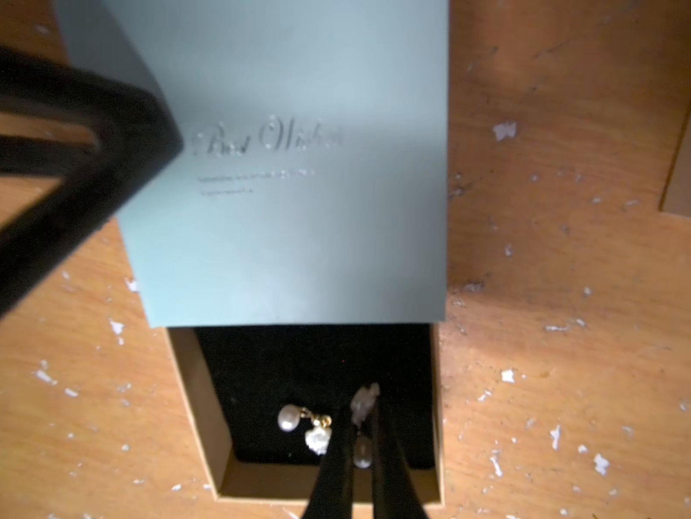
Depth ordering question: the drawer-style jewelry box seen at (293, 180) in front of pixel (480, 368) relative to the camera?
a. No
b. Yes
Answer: b
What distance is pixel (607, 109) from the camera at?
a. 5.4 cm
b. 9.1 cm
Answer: b
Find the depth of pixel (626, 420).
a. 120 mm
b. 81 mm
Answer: a
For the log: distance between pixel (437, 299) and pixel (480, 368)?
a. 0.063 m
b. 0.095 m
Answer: a
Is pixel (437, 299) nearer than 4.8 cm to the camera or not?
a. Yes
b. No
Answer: b
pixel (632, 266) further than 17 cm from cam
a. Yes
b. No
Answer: b
